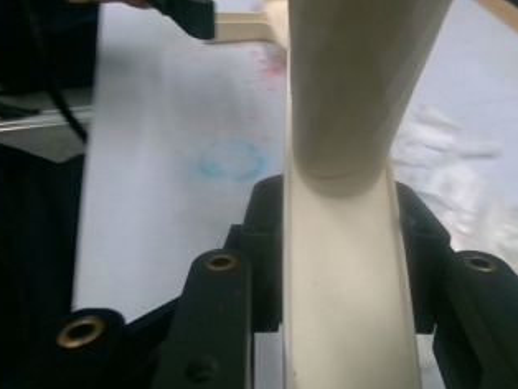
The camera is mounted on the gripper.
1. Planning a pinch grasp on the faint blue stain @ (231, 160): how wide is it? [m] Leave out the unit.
0.050
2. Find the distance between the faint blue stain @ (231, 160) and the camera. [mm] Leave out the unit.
277
